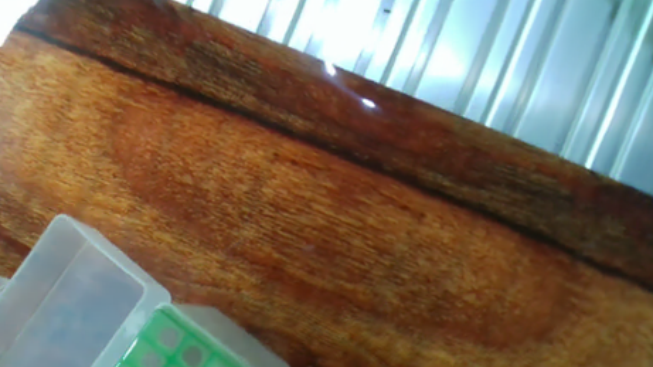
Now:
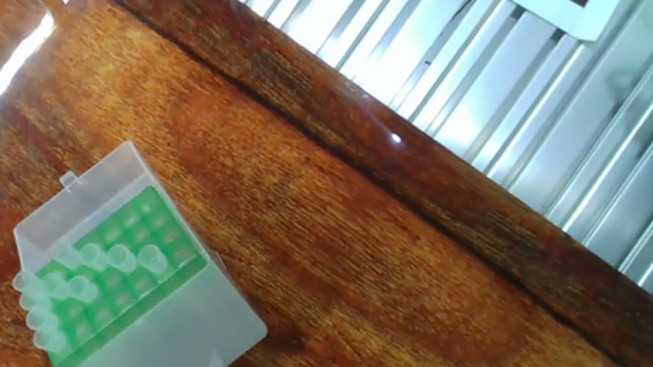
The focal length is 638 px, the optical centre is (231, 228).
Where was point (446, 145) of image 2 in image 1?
[432, 98]
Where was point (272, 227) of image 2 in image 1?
[254, 242]
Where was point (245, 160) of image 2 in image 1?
[206, 173]
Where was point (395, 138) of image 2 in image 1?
[371, 105]
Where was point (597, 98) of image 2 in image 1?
[591, 1]
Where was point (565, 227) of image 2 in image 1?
[589, 160]
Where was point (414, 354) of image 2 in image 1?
[449, 349]
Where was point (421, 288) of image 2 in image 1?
[439, 271]
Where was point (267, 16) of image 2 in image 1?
[190, 1]
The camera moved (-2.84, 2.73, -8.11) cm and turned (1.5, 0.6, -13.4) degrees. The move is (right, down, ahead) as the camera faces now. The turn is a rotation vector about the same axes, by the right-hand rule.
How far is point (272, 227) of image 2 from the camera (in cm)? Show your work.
Same point in image 1: (254, 242)
Lens distortion: small
Corrected for the turn = (254, 242) rotated by (-1.5, -0.6, 13.4) degrees = (242, 263)
Disparity in y = 263 - 227 = 36 px
Pixels from centre = 263 - 228 = 35 px
Depth = (focal length × move down - pixels from centre × move ahead) / disparity = (638 × 2.73 - 35 × (-8.11)) / 36 = (1741.74 - (-283.85)) / 36 = 2025.59 / 36 = 56.3 cm
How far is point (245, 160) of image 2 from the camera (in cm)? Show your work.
Same point in image 1: (206, 173)
Lens distortion: small
Corrected for the turn = (206, 173) rotated by (-1.5, -0.6, 13.4) degrees = (211, 185)
Disparity in x = 211 - 245 = -34 px
Pixels from centre = 211 - 231 = -20 px
Depth = (focal length × move right - pixels from centre × move ahead) / disparity = (638 × (-2.84) - (-20) × (-8.11)) / (-34) = (-1811.92 - 162.2) / (-34) = -1974.12 / (-34) = 58.1 cm
